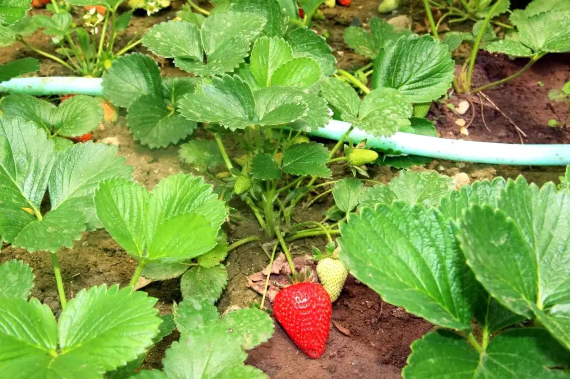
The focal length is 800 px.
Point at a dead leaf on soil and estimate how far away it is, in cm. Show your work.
Location: (279, 275)
Endpoints: (249, 287), (313, 261)
Apparent size = sqrt((313 - 249)^2 + (287 - 261)^2) = 69 px
Real size: about 4.4 cm
Distance = focal length * real size / apparent size = 800 * 4.4 / 69 = 51.0 cm
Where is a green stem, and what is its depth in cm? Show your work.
Location: (509, 77)
Endpoints: (471, 93), (541, 56)
Apparent size = sqrt((541 - 471)^2 + (93 - 56)^2) = 79 px
Real size: about 6.0 cm
Distance = focal length * real size / apparent size = 800 * 6.0 / 79 = 60.8 cm
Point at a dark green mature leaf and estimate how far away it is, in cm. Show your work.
Location: (411, 262)
Endpoints: (348, 215), (473, 310)
Apparent size = sqrt((473 - 348)^2 + (310 - 215)^2) = 157 px
Real size: about 7.4 cm
Distance = focal length * real size / apparent size = 800 * 7.4 / 157 = 37.7 cm
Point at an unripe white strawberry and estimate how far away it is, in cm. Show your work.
Location: (331, 276)
Endpoints: (327, 256), (336, 300)
Apparent size = sqrt((336 - 327)^2 + (300 - 256)^2) = 45 px
Real size: about 2.7 cm
Distance = focal length * real size / apparent size = 800 * 2.7 / 45 = 48.0 cm
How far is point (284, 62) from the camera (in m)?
0.495
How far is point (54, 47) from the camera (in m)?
0.696
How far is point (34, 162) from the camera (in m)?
0.454
